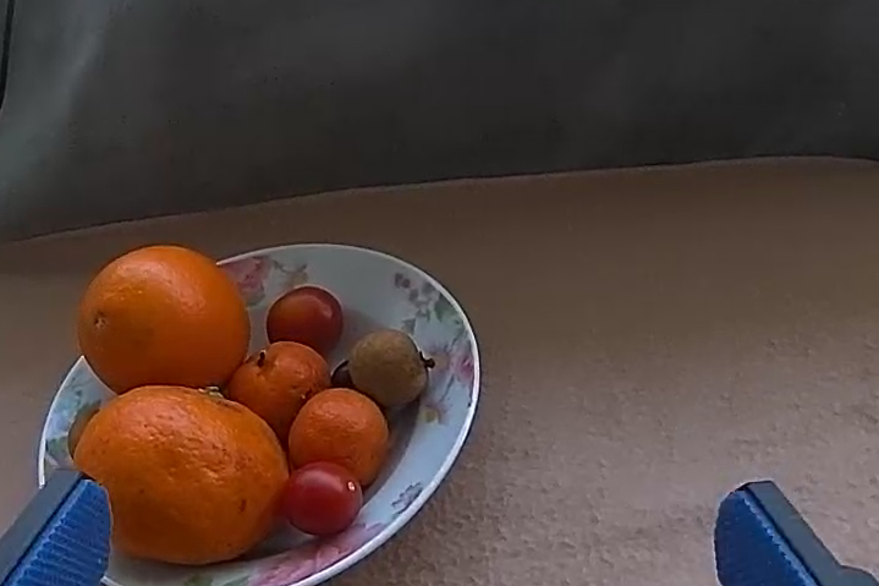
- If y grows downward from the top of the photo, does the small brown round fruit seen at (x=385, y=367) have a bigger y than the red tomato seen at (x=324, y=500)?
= no
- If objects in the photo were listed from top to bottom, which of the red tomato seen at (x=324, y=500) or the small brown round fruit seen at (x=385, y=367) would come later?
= the red tomato
